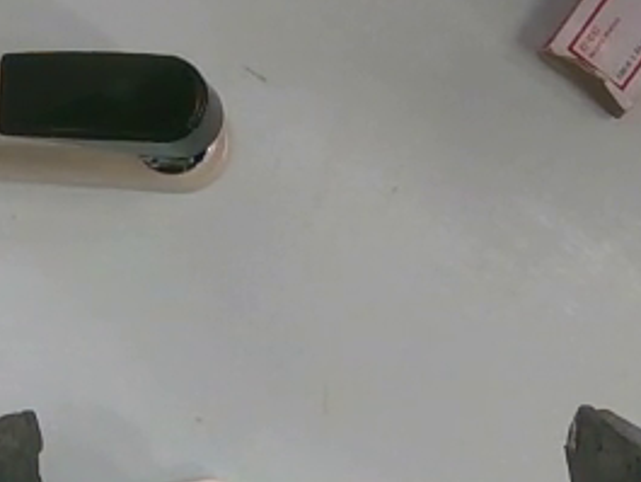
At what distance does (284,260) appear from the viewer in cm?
33.9

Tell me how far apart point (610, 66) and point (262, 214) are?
0.459ft

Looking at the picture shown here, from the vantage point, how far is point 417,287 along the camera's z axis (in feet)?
1.133

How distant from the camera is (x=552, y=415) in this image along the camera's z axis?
348 millimetres

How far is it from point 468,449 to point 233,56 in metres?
0.166

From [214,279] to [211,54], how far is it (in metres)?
0.081

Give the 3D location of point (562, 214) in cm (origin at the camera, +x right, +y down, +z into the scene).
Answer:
(9.1, -1.0, 35.6)

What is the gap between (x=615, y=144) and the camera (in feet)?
1.188

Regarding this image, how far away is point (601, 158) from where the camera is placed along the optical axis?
361 mm

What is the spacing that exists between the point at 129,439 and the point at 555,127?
194 millimetres

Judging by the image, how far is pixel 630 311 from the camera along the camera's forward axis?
14.03 inches

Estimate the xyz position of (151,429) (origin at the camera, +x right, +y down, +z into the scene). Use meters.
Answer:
(-0.059, 0.066, 0.326)

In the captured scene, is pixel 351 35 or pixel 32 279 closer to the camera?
pixel 32 279

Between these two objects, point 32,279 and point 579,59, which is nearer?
point 32,279

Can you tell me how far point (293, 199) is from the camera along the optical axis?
0.342 meters

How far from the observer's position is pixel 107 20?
0.341 metres

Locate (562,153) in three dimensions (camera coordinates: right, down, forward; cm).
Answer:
(9.1, -3.2, 35.9)

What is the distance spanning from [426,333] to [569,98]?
105mm

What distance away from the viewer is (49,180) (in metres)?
0.331

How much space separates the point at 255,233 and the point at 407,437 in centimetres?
9.1
